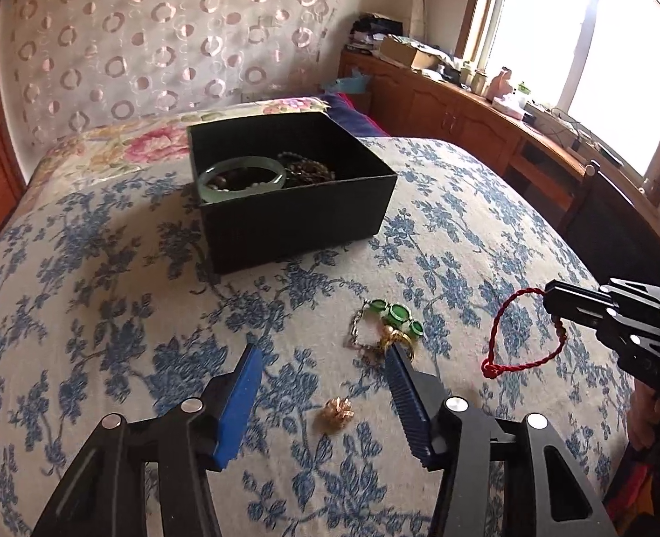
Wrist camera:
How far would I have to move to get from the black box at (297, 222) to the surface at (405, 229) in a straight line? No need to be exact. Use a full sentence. Between the black box at (297, 222) and the surface at (405, 229), the distance is 107 millimeters.
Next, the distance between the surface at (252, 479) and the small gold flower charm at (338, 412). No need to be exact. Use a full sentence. The vector from the surface at (252, 479) to the small gold flower charm at (338, 412) has a length of 55 millimeters.
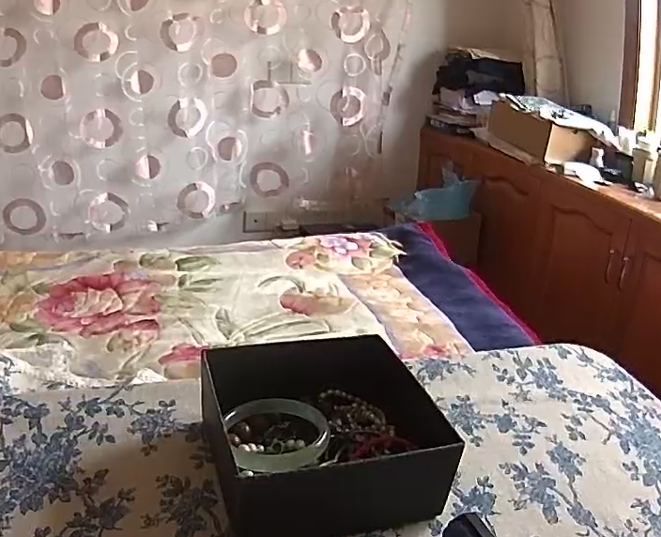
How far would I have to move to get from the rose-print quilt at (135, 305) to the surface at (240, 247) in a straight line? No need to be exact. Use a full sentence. Between the rose-print quilt at (135, 305) and the surface at (240, 247), the distance is 383 millimeters.
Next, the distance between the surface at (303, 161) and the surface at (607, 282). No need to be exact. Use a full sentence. The vector from the surface at (303, 161) to the surface at (607, 282) has a length of 1233 millimeters.
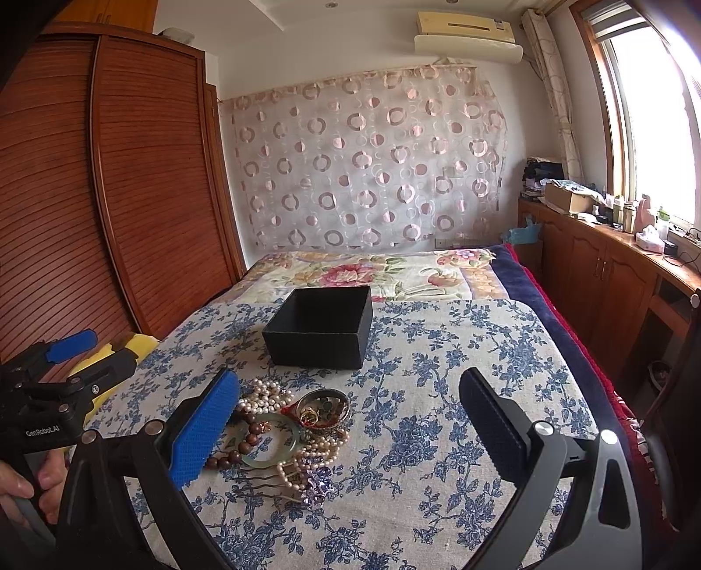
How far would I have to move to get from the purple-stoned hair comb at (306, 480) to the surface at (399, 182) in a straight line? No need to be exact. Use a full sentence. Between the purple-stoned hair comb at (306, 480) and the surface at (399, 182), the distance is 2131 millimeters.
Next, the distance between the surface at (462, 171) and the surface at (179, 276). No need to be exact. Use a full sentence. The vector from the surface at (462, 171) to the surface at (179, 276) has a length of 2042 millimeters.
